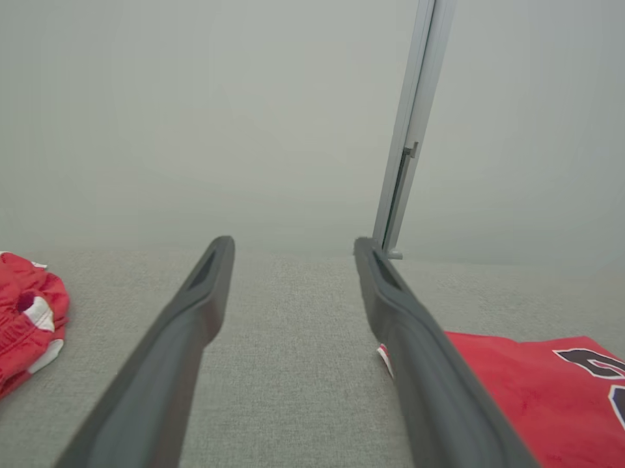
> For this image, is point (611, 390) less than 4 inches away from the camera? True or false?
false
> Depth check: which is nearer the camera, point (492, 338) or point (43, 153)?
point (492, 338)
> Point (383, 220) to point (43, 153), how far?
about 29.9 inches
